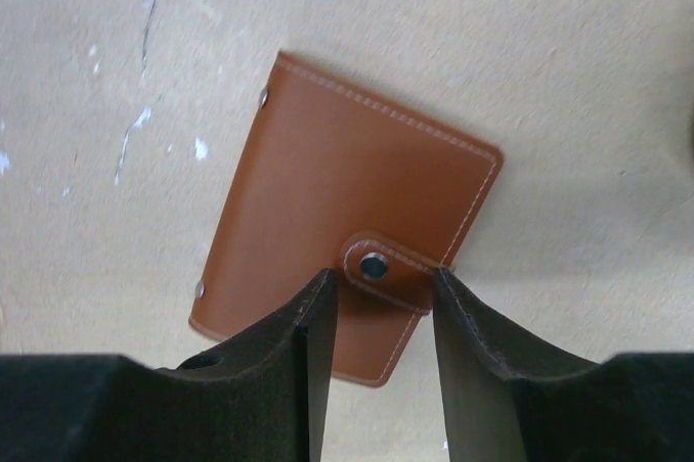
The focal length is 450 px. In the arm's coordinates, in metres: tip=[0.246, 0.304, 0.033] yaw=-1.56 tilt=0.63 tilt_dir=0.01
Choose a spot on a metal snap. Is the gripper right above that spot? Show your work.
Metal snap: pixel (373, 263)
Spot straight below the gripper: (384, 272)
Error right in the image ≈ -0.003 m
Error up in the image ≈ 0.004 m
Image right, in the arm's axes = (cos(yaw), sin(yaw)) = (cos(-1.56), sin(-1.56)) = (0.011, -1.000)
Image up, in the arm's axes = (-sin(yaw), cos(yaw)) = (1.000, 0.011)
Move = error right × image right + error up × image up = -0.003 × (0.011, -1.000) + 0.004 × (1.000, 0.011) = (0.004, 0.003) m
Goal = tip + move = (0.246, 0.304) + (0.004, 0.003) = (0.250, 0.307) m
Length of the move = √(0.004² + 0.003²) = 0.005 m
Lined up (within 0.02 m)? 0.005 < 0.02, so yes
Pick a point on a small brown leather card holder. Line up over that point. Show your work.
Small brown leather card holder: pixel (363, 181)
Spot straight below the gripper: (384, 272)
Error right in the image ≈ -0.007 m
Error up in the image ≈ 0.031 m
Image right, in the arm's axes = (cos(yaw), sin(yaw)) = (cos(-1.56), sin(-1.56)) = (0.011, -1.000)
Image up, in the arm's axes = (-sin(yaw), cos(yaw)) = (1.000, 0.011)
Move = error right × image right + error up × image up = -0.007 × (0.011, -1.000) + 0.031 × (1.000, 0.011) = (0.031, 0.007) m
Goal = tip + move = (0.246, 0.304) + (0.031, 0.007) = (0.277, 0.311) m
Length of the move = √(0.031² + 0.007²) = 0.032 m
Already lined up (within 0.02 m)? 0.032 ≥ 0.02, so no
